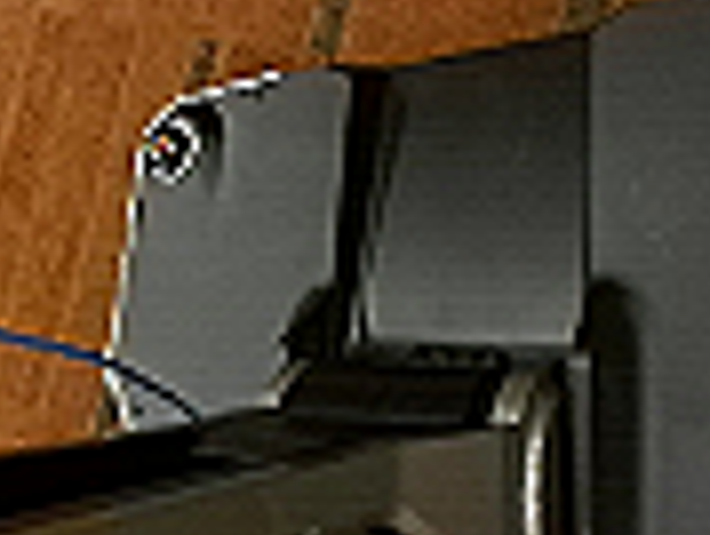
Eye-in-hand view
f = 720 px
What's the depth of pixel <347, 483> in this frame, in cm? ~27.0 centimeters
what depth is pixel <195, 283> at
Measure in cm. ~61.2 centimeters
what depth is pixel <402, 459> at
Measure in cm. ~29.4 centimeters
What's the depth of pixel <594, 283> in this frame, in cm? ~42.1 centimeters
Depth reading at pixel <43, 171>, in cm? ~116.0 centimeters
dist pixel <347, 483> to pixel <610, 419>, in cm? ~19.9 centimeters
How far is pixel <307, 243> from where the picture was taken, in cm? ~54.9 centimeters
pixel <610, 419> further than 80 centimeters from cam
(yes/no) No
